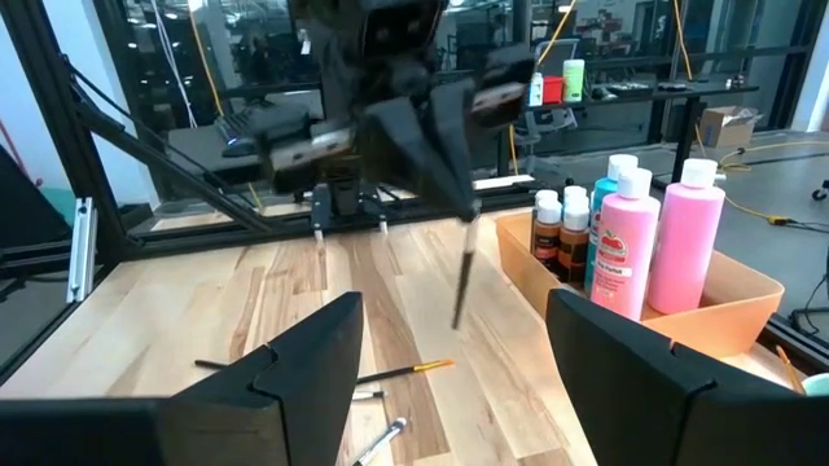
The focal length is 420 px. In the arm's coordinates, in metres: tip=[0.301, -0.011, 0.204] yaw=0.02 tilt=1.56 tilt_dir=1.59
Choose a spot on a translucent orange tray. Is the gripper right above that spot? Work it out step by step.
Translucent orange tray: at (745, 304)
Where the gripper would land: below the image
Offset right in the image: about 0.252 m
Offset up in the image: about 0.214 m
Image right, in the arm's axes = (cos(yaw), sin(yaw)) = (cos(0.02), sin(0.02)) = (1.000, 0.020)
Image up, in the arm's axes = (-sin(yaw), cos(yaw)) = (-0.020, 1.000)
Move = offset right * image right + offset up * image up = 0.252 * (1.000, 0.020) + 0.214 * (-0.020, 1.000) = (0.248, 0.219) m
Target = tip + move = (0.301, -0.011) + (0.248, 0.219) = (0.549, 0.208) m
Length of the move = sqrt(0.248^2 + 0.219^2) = 0.331 m
Lined up (within 0.02 m)? 0.331 >= 0.02, so no
